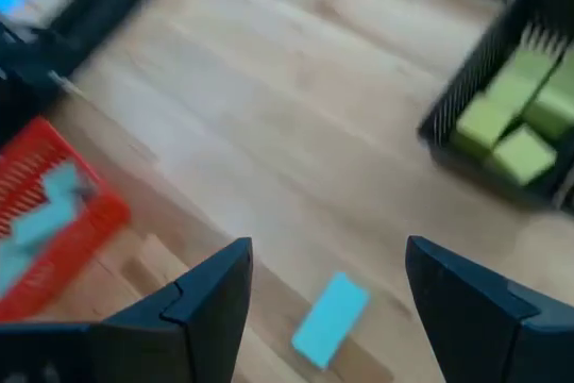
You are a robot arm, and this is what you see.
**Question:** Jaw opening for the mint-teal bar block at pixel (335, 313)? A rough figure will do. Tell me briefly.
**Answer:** Maybe 1 in.

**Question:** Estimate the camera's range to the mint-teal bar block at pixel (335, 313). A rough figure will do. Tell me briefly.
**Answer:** Roughly 10 in from the viewpoint.

